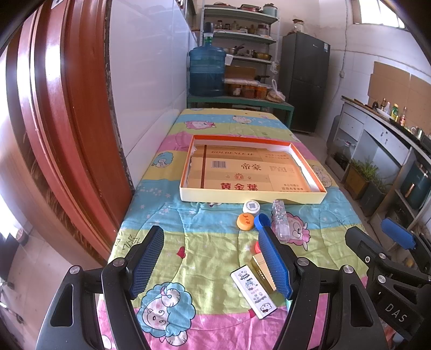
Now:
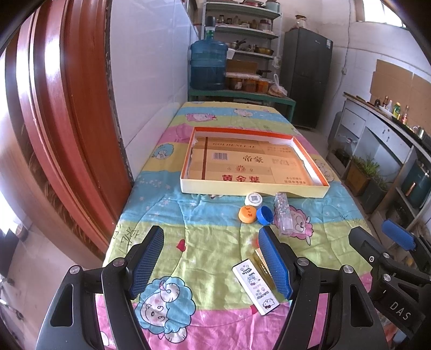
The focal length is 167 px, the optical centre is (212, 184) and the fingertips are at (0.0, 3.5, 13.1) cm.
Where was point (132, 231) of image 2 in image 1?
[133, 239]
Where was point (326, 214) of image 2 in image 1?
[323, 220]
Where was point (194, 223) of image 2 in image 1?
[193, 230]
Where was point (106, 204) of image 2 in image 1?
[107, 212]
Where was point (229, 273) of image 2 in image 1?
[228, 279]
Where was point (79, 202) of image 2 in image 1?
[80, 209]
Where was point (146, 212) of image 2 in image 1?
[146, 220]
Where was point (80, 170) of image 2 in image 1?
[81, 177]
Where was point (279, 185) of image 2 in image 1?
[277, 192]
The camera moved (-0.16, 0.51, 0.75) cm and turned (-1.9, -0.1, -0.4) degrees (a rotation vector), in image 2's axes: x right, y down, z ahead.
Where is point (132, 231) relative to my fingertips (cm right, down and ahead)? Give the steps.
In image 1: (133, 239)
Lens distortion: too large to triangulate
Depth by eye ≈ 22.8 cm
Right of the camera ≈ -12.4 cm
Down from the camera ≈ 7.3 cm
Offset = (right, down, depth) − fingertips = (-12.4, 7.3, 22.8) − (0.0, 3.5, 13.1) = (-12.4, 3.8, 9.7) cm
Would the fingertips close on that exact spot? no
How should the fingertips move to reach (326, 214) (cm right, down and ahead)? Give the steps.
In image 1: (323, 220)
Lens distortion: too large to triangulate
Depth by eye ≈ 27.0 cm
Right of the camera ≈ 22.6 cm
Down from the camera ≈ 6.1 cm
Offset = (right, down, depth) − fingertips = (22.6, 6.1, 27.0) − (0.0, 3.5, 13.1) = (22.6, 2.6, 13.9) cm
Would the fingertips close on that exact spot? no
